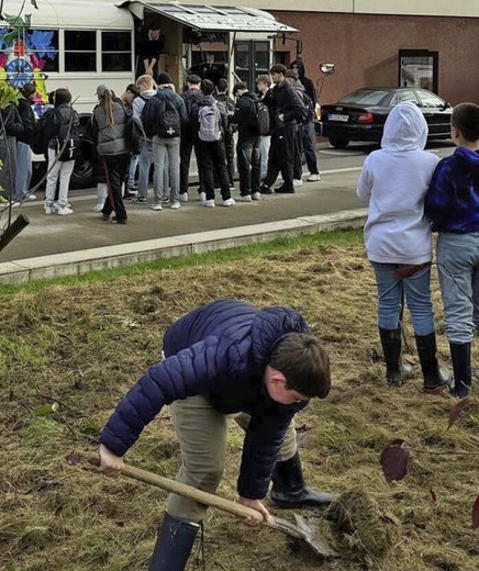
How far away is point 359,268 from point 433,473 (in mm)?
4618

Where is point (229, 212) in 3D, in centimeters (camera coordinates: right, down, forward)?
(-14, -96, 1290)

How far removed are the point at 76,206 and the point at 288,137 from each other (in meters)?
3.25

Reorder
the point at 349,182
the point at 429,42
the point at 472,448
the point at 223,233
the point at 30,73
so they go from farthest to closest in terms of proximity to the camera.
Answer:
the point at 429,42 > the point at 349,182 > the point at 30,73 > the point at 223,233 > the point at 472,448

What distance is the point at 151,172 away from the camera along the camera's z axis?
15.3m

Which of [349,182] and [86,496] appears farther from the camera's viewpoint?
[349,182]

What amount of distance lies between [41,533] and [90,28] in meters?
12.9

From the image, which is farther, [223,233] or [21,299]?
[223,233]

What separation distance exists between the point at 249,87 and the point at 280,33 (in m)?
1.14

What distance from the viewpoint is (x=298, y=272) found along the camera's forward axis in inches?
359

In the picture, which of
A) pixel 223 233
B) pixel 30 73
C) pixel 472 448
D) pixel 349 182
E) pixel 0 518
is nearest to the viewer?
pixel 0 518

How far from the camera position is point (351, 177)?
1676 cm

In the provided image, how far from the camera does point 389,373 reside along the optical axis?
6332 mm

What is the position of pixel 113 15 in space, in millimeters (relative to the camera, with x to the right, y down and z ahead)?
(-2101, -4506, 16317)

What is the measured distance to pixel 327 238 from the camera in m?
11.1

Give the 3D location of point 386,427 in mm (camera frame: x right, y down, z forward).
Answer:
(822, 797, 5602)

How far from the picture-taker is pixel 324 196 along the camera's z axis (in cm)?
1439

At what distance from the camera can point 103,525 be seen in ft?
14.6

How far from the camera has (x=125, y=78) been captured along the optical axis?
54.4 feet

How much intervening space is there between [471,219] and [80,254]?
193 inches

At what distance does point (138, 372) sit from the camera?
6.39 metres

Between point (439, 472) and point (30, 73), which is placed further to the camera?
point (30, 73)

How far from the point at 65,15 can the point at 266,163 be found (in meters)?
4.18
